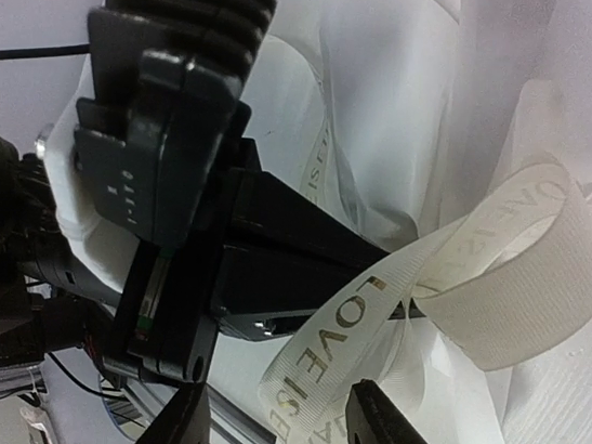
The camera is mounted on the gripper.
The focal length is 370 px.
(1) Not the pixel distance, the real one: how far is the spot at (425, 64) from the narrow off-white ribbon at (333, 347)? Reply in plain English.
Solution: Roughly 9.9cm in a straight line.
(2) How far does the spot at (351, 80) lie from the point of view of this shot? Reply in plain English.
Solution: It's 14.1cm away.
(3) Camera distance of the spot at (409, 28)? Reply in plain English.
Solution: It's about 11.8cm away.
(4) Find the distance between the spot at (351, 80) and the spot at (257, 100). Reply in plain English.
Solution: It's about 12.7cm.
